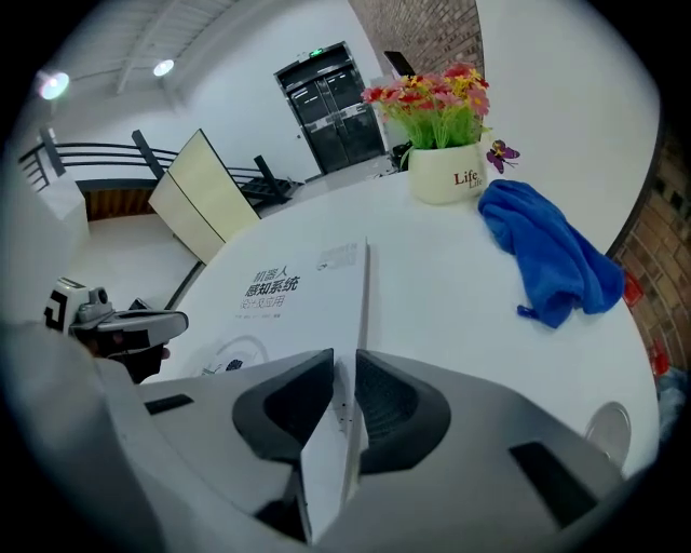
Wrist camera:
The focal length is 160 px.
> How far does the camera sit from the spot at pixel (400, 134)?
It's about 2.79 m away.
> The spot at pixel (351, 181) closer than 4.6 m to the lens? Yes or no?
Yes
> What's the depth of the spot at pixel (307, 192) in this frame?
The depth is 3.72 m.
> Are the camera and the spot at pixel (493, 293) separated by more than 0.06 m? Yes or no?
Yes
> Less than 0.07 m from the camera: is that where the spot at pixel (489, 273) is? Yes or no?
No
